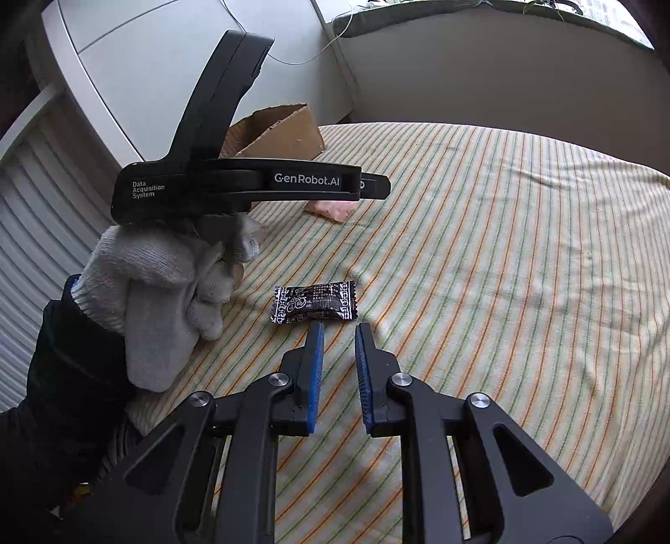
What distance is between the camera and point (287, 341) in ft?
0.498

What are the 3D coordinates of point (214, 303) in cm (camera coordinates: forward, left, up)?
(14.6, 7.5, -2.4)

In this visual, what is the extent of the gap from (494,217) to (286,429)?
0.580 feet

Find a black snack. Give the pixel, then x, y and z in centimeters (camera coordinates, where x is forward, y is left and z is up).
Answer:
(314, 303), at (15.2, 1.3, -2.3)

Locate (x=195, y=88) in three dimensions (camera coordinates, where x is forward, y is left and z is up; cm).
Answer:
(8.8, 6.7, 8.4)

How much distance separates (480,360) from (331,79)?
0.800 meters

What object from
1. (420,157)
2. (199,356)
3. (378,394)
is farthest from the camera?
(420,157)

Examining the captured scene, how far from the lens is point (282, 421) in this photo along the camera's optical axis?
0.062 m

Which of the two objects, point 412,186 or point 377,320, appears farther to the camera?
point 412,186

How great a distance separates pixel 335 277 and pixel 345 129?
24.1 cm

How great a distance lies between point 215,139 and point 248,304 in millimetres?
118

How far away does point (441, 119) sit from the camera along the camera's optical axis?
0.609 metres

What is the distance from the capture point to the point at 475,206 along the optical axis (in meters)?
0.168

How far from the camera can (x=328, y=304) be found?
5.89 inches

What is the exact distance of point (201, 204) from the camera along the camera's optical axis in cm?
10.1

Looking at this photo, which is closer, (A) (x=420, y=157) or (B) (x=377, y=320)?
(B) (x=377, y=320)

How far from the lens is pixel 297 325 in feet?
0.514

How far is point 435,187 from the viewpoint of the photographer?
7.64 inches
